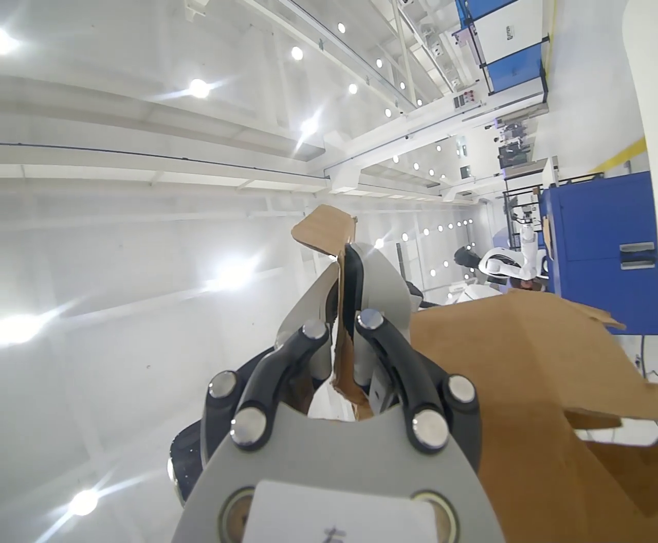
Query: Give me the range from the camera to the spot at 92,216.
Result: Approximately 7.3 ft.
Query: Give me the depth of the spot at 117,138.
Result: Approximately 7.8 ft.
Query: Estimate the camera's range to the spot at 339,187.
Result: Approximately 16.3 ft.
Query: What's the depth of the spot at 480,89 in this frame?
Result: Approximately 13.8 ft.
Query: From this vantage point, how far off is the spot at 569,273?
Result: Approximately 3.4 ft.
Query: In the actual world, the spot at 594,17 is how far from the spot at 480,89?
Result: Approximately 7.5 ft.
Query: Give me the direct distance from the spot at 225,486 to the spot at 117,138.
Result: Approximately 11.6 ft.
